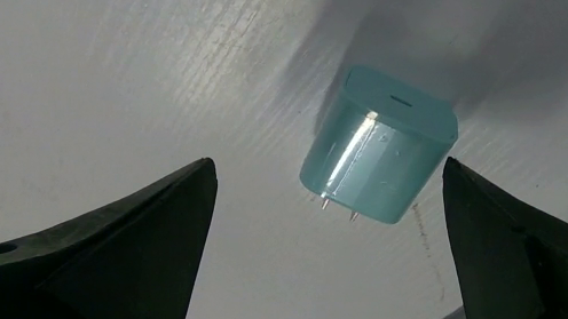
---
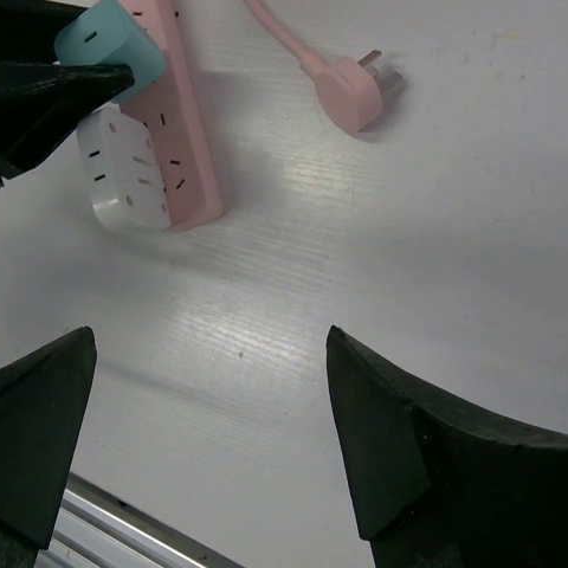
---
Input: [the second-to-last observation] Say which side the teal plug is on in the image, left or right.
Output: right
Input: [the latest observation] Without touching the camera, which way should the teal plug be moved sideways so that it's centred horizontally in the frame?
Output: right
